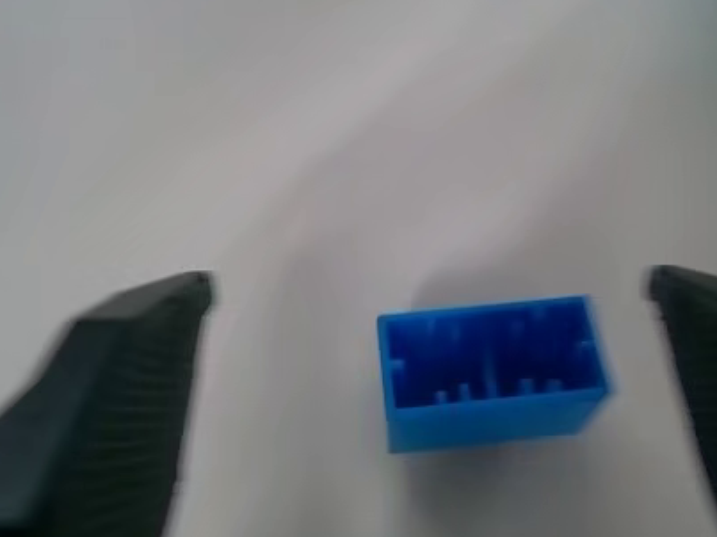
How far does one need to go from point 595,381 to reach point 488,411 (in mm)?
16

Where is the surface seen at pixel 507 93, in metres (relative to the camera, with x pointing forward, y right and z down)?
(0.154, 0.033, -0.039)

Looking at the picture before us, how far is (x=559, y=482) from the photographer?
0.358 feet

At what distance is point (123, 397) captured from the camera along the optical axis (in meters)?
0.072

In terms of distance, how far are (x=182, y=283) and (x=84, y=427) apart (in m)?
0.030

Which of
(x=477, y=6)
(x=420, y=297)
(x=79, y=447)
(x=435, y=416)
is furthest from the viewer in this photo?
(x=477, y=6)

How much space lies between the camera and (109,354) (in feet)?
0.231

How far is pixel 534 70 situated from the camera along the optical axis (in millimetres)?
156

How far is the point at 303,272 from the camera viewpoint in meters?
0.133

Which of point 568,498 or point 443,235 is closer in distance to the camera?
point 568,498

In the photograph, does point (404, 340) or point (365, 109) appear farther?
point (365, 109)

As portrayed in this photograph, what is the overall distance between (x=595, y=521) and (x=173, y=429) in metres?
0.063

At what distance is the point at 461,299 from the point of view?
12.8 cm

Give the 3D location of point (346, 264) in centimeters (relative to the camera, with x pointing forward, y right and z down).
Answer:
(13.3, -0.2, -0.1)

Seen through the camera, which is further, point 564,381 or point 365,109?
point 365,109

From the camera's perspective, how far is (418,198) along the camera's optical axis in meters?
0.141

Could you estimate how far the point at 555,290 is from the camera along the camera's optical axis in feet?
0.416

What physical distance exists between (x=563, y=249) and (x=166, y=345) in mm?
79

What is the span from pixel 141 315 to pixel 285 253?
58mm

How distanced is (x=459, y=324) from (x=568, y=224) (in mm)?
44

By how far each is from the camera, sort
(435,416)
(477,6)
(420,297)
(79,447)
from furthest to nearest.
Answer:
(477,6) > (420,297) > (435,416) > (79,447)

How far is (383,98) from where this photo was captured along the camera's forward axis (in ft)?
0.509

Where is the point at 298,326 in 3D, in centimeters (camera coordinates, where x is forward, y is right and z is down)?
(12.5, -1.0, 1.0)
